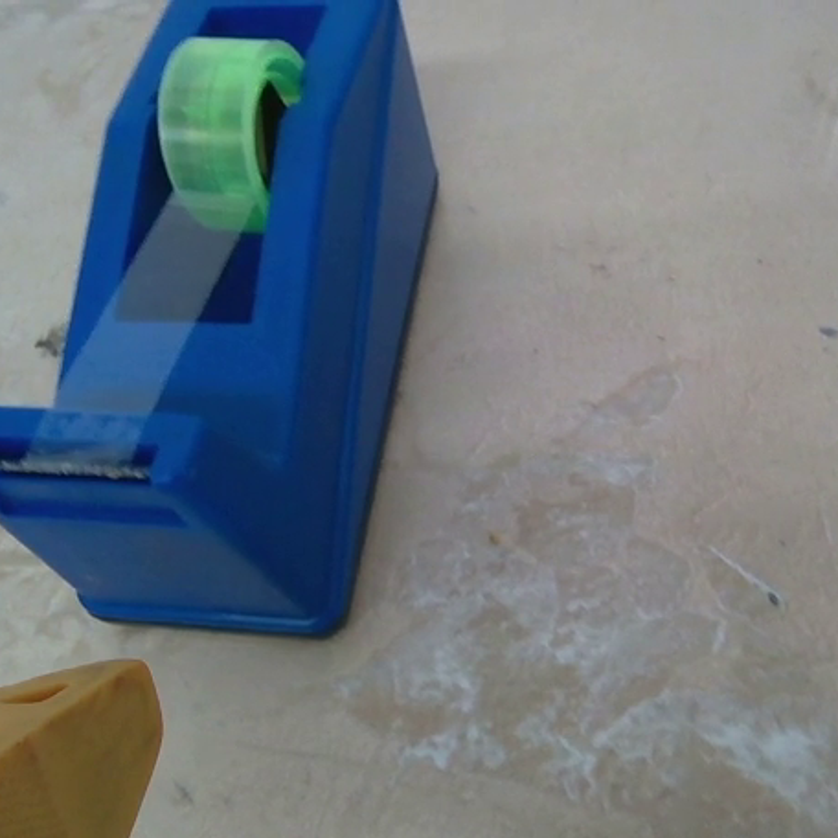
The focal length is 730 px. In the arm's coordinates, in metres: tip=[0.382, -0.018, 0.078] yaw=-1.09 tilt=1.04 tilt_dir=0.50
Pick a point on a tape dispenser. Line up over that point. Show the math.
Tape dispenser: at (226, 368)
Going straight down, the gripper lands at: (536, 770)
Error right in the image ~ -0.058 m
Error up in the image ~ 0.065 m
Image right, in the arm's axes = (cos(yaw), sin(yaw)) = (cos(-1.09), sin(-1.09)) = (0.462, -0.887)
Image up, in the arm's axes = (-sin(yaw), cos(yaw)) = (0.887, 0.462)
Move = error right * image right + error up * image up = -0.058 * (0.462, -0.887) + 0.065 * (0.887, 0.462) = (0.031, 0.081) m
New position = tip + move = (0.382, -0.018) + (0.031, 0.081) = (0.413, 0.063) m
Length of the move = sqrt(0.031**2 + 0.081**2) = 0.087 m
Lined up to begin with (within 0.02 m)? 0.087 >= 0.02, so no
